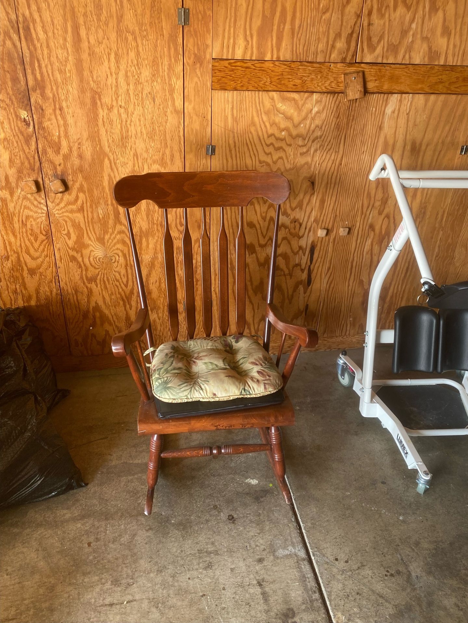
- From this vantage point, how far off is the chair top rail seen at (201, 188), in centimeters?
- Approximately 171.0 centimeters.
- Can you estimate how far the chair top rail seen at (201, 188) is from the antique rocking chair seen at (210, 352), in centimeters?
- About 56.3 centimeters apart.
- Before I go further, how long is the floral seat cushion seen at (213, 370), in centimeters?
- Best guess, 40.3 centimeters.
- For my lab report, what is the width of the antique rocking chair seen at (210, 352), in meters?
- I'd say 0.660 meters.
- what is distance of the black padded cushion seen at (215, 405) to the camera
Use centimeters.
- Approximately 151.5 centimeters.
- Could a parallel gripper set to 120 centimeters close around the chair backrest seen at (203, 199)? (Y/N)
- Y
